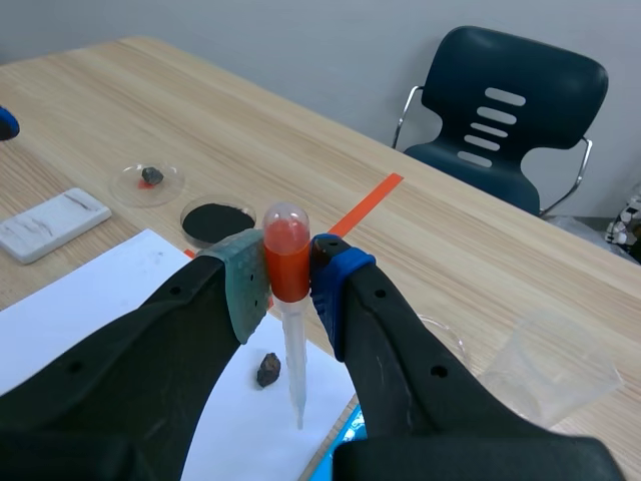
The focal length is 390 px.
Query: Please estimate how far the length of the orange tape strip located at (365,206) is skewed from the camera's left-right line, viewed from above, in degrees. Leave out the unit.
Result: 55
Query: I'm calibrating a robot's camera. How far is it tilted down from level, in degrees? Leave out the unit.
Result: 45
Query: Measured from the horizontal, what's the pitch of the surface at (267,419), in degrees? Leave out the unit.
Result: 1
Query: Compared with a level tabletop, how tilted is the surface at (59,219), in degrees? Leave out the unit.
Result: 3
